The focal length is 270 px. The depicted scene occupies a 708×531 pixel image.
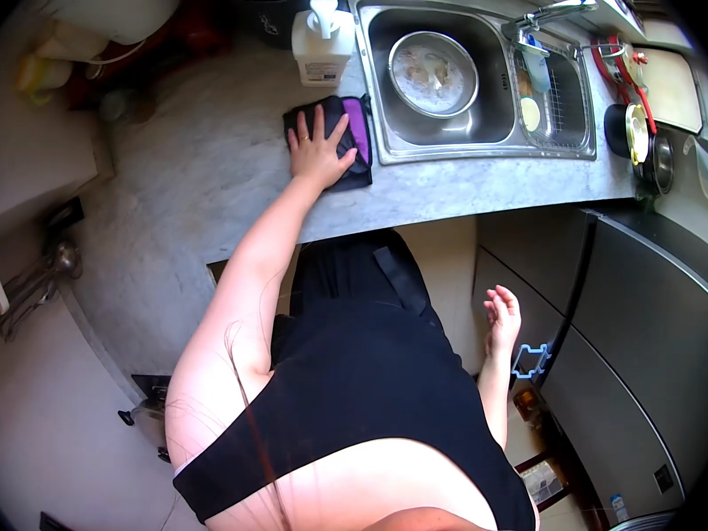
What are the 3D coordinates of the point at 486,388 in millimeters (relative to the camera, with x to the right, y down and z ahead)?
(244, 219, 412)

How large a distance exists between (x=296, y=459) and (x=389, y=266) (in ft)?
1.333

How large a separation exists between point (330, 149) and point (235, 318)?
0.373 meters

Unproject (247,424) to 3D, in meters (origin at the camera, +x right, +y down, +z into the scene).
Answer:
(-0.072, 0.110, 0.152)

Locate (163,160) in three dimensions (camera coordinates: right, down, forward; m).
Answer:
(-0.428, -0.244, 0.469)

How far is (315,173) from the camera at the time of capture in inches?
18.59

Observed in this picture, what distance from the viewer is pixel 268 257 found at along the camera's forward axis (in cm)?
35.7

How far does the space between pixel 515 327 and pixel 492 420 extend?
0.580 feet

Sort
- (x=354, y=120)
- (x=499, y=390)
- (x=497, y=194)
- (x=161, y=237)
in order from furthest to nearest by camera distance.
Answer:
(x=497, y=194)
(x=161, y=237)
(x=354, y=120)
(x=499, y=390)

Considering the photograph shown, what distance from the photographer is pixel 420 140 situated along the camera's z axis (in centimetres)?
74.1

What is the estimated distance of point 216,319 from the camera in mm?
251

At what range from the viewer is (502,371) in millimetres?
412

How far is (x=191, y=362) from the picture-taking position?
19.5cm

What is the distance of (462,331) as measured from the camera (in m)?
1.760

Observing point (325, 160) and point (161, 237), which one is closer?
point (325, 160)

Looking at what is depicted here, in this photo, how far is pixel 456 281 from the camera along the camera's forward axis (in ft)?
6.988

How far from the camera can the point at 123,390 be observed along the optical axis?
0.749 meters

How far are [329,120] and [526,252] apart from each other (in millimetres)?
1452

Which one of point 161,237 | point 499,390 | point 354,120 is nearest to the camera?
point 499,390

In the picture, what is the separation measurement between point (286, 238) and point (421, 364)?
26.2cm

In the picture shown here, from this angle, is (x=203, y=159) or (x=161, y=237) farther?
(x=161, y=237)

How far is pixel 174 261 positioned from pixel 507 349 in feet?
2.519
